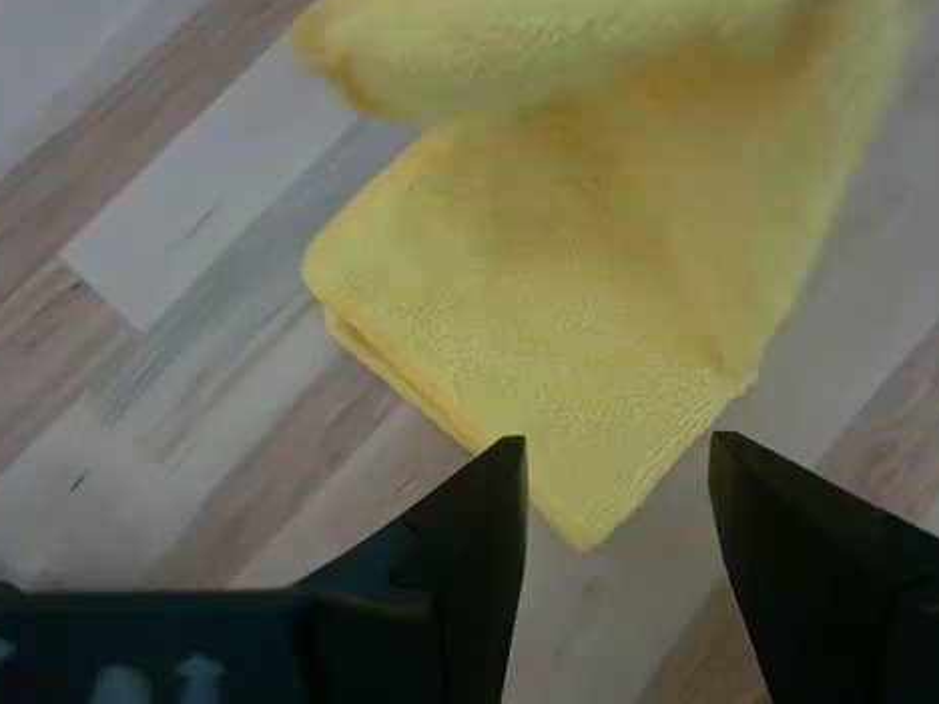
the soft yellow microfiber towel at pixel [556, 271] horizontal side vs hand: Left.
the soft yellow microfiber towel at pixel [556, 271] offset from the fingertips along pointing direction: 14 cm.
